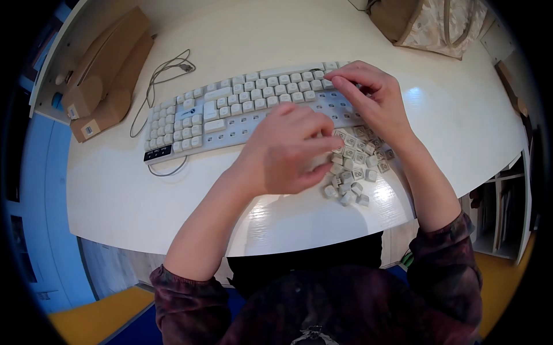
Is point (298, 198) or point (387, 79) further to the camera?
point (298, 198)

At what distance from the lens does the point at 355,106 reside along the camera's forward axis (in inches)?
6.85

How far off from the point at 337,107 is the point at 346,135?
4.5cm

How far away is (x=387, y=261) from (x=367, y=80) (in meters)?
1.130

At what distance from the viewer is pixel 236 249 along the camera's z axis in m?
0.248

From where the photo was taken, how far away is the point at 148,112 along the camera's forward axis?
30.4 centimetres

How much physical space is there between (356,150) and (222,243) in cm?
23.3

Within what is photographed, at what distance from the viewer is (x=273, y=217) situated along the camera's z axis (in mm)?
250

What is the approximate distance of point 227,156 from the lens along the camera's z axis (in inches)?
10.81

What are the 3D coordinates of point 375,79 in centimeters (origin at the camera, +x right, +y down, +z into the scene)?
(11.2, -9.8, 15.1)

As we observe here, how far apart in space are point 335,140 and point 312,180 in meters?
0.055

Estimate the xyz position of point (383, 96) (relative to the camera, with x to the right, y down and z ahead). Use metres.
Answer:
(0.120, -0.079, 0.152)

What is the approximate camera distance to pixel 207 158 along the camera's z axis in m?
0.275

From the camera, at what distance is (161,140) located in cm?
26.6

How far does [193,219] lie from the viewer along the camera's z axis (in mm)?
216

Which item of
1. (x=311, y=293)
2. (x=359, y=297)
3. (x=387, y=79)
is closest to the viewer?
(x=387, y=79)

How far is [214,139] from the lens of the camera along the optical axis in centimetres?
26.0

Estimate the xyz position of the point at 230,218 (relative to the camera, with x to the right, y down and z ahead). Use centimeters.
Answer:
(-5.3, 6.2, 20.9)

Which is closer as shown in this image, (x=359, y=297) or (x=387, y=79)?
(x=387, y=79)

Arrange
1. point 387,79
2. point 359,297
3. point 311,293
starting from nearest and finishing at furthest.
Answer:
point 387,79 → point 359,297 → point 311,293

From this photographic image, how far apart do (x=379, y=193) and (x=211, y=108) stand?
0.295 meters

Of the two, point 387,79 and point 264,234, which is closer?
point 387,79

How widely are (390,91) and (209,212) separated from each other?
25.6 cm
